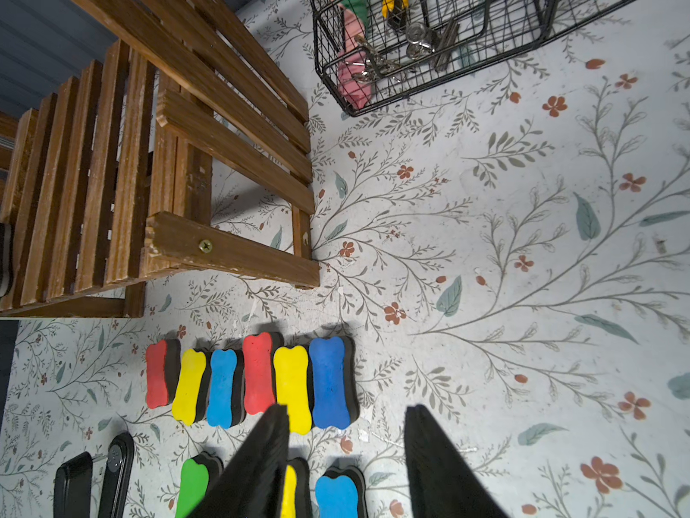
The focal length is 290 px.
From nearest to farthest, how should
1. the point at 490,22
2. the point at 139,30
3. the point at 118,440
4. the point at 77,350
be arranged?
the point at 139,30, the point at 490,22, the point at 118,440, the point at 77,350

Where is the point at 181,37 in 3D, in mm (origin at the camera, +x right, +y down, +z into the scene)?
(-111, -140, 196)

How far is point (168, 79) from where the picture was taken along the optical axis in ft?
0.683

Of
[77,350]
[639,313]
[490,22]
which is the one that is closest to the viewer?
[639,313]

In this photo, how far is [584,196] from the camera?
0.216 metres

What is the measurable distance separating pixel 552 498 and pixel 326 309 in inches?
8.38

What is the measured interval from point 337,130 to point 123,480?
470 millimetres

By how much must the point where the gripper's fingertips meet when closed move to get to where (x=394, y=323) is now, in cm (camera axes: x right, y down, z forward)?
(4.3, 0.5, 16.5)

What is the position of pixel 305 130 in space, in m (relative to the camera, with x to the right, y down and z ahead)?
(-0.045, -0.137, 0.329)

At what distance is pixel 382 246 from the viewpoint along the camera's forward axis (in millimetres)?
279

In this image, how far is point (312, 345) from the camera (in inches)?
10.62

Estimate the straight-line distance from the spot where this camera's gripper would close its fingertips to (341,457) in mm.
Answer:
202

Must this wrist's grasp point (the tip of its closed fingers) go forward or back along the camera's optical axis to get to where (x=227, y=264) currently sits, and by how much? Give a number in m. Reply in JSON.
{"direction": "forward", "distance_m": 0.096}

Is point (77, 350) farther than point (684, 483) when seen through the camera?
Yes

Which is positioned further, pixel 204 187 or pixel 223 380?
pixel 223 380

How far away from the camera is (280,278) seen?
0.244 meters

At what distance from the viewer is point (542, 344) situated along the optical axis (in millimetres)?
212

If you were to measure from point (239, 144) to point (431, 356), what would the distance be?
22.1 cm

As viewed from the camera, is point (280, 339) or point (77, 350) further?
point (77, 350)

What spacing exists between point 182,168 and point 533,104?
0.278 m

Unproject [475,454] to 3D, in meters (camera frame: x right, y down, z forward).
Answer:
(0.098, 0.136, 0.219)

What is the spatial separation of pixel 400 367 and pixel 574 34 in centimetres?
29.9

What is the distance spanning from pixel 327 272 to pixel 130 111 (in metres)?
0.204

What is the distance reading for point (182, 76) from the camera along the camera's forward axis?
0.608 ft

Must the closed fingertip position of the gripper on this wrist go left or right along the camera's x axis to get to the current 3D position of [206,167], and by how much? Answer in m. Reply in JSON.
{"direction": "left", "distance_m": 0.097}

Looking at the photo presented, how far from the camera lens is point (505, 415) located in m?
0.215

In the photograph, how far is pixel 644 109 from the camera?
0.684 feet
